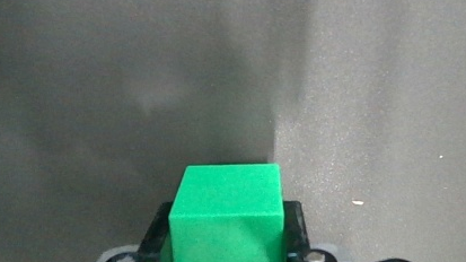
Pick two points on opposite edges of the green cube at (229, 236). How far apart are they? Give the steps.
Physical span ~ 3.4 cm
Endpoints: (172, 239), (283, 235)
Apparent span = sqrt((283 - 172)**2 + (239 - 235)**2) = 111 px
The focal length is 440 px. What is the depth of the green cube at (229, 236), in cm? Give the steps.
Depth = focal length * physical span / apparent span = 440 * 3.4 / 111 = 13.5 cm
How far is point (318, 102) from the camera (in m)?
0.174
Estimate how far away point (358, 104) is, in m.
0.176
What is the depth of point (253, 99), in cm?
17.1
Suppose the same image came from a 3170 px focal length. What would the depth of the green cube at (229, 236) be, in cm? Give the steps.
Depth = focal length * physical span / apparent span = 3170 * 3.4 / 111 = 97.1 cm
